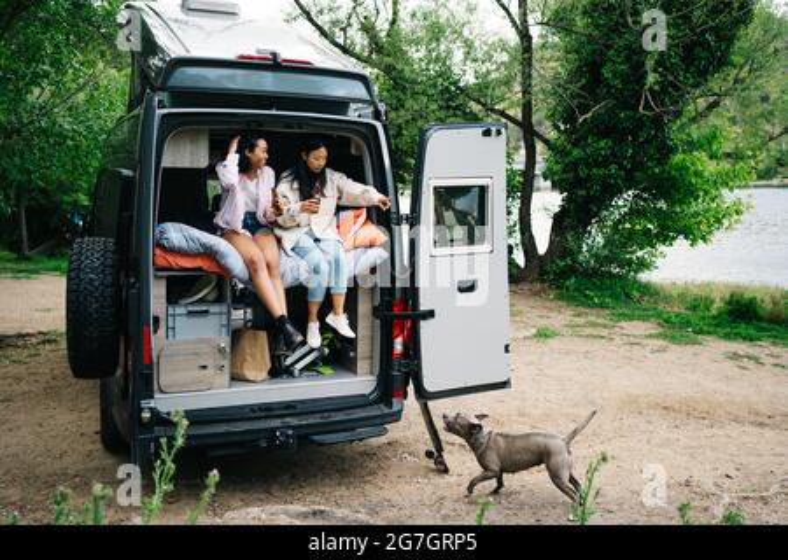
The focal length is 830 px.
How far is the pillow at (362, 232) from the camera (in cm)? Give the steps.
Opposite edges: (338, 232), (386, 232)
Real size ≈ 32.8 cm
Apparent size = 386 − 338 = 48 px
Depth = focal length × real size / apparent size = 830 × 32.8 / 48 = 567.2 cm
